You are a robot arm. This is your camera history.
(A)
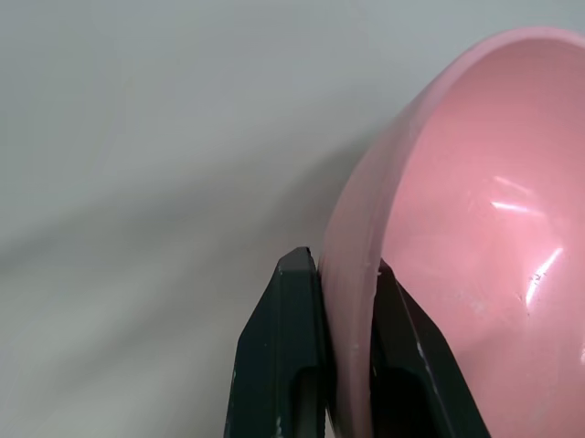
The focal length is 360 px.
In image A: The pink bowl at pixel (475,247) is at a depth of 0.138 m.
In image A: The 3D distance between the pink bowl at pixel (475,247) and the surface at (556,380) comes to 0.067 m.
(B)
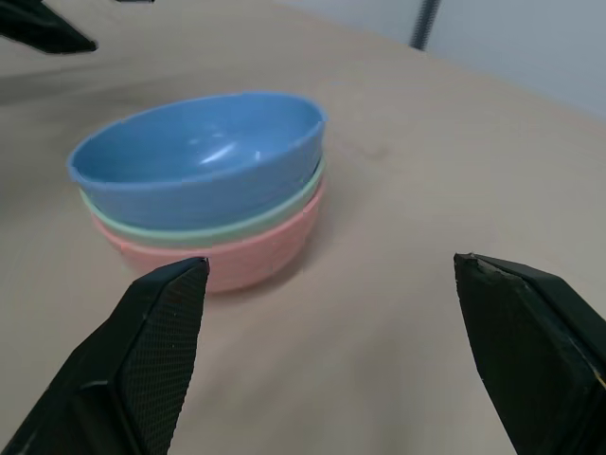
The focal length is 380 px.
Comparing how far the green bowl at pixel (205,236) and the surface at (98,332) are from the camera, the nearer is the surface at (98,332).
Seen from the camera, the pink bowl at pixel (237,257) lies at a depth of 0.185 m.
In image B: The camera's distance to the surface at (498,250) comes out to 0.278 m.
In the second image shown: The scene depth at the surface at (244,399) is 0.174 m.
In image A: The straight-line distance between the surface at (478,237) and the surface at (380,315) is 0.094 m.
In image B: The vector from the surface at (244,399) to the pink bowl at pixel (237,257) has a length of 0.066 m.
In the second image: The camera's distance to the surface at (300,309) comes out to 0.221 m.
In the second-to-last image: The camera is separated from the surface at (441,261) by 0.135 m.
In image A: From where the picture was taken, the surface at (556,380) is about 0.146 m away.
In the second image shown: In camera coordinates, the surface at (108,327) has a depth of 0.065 m.
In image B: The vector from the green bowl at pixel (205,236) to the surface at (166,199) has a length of 0.025 m.
